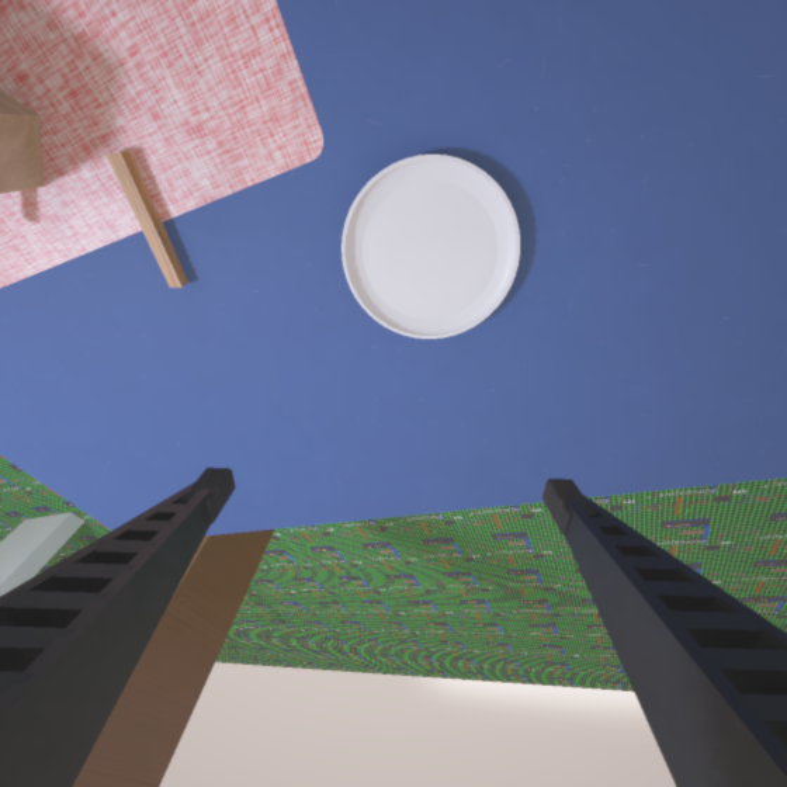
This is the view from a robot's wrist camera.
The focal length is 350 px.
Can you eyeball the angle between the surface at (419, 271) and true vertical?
roughly 90°
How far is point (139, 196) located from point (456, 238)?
roughly 310 millimetres
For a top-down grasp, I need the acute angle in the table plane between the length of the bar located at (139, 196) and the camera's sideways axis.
roughly 86°
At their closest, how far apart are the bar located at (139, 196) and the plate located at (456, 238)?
roughly 193 millimetres
